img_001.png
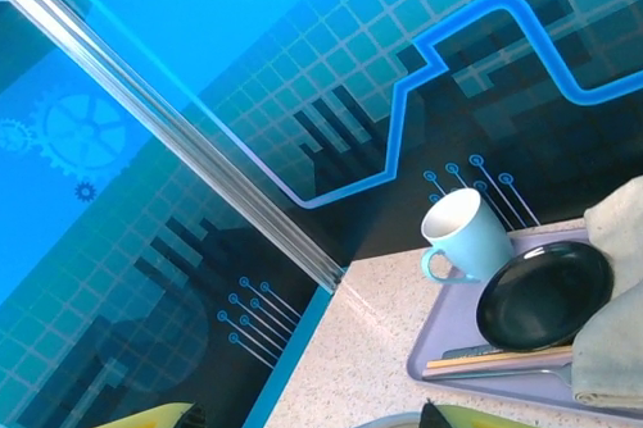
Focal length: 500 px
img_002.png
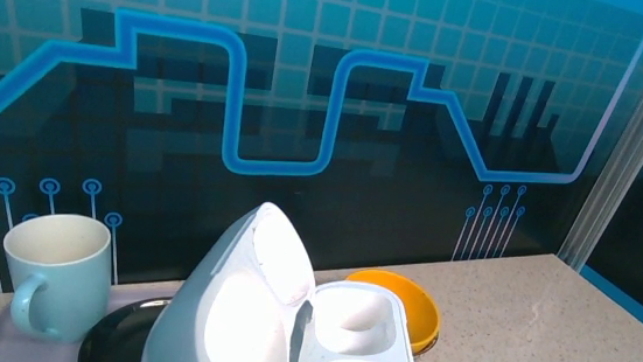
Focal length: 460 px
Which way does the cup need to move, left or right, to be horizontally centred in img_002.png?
right

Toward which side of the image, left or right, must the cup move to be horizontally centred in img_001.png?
left

